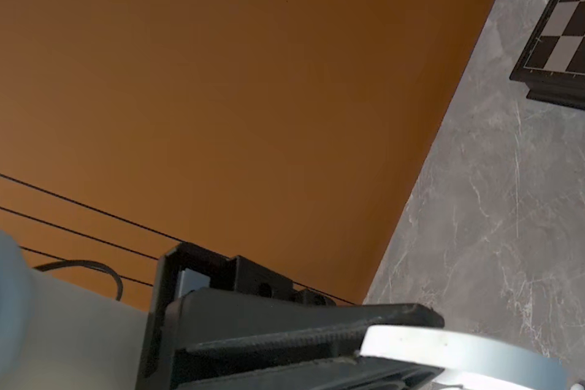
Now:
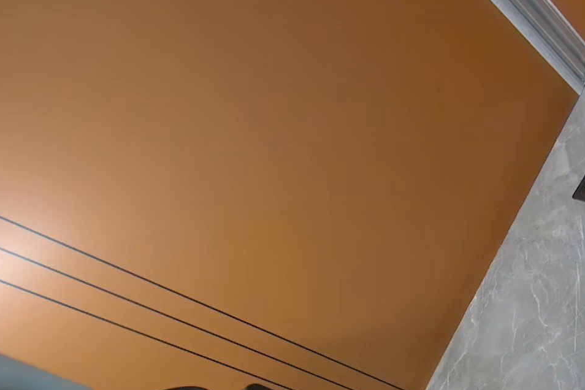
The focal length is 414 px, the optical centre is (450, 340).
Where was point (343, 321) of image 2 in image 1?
[270, 227]
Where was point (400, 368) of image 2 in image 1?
[338, 277]
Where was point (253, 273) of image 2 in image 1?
[157, 173]
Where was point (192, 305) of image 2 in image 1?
[86, 213]
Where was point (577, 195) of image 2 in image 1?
[514, 76]
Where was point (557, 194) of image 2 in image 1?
[491, 79]
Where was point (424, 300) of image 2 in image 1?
[357, 202]
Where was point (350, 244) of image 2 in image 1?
[269, 138]
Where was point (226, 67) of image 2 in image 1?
out of view
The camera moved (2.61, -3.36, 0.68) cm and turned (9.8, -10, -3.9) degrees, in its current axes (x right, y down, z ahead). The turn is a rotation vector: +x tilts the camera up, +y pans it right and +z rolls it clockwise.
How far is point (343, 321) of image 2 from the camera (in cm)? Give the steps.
In image 1: (270, 227)
Lens distortion: small, but non-square pixels can throw off triangulation
Depth ≈ 69.9 cm
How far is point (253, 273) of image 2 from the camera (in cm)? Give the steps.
In image 1: (157, 173)
Lens distortion: small, but non-square pixels can throw off triangulation
Depth ≈ 63.1 cm
